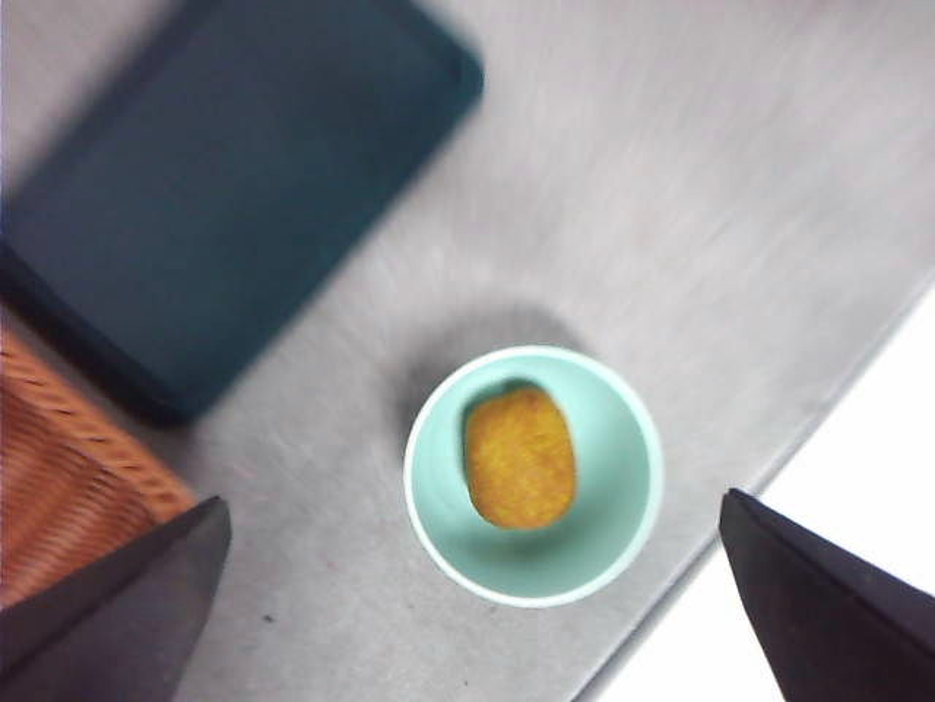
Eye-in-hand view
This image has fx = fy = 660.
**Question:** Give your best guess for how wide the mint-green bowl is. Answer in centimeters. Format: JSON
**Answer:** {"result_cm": 12.2}

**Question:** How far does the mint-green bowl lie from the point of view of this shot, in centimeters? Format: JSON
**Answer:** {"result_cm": 33.0}

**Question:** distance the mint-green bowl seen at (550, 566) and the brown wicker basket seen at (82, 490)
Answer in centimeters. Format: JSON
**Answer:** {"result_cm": 25.0}

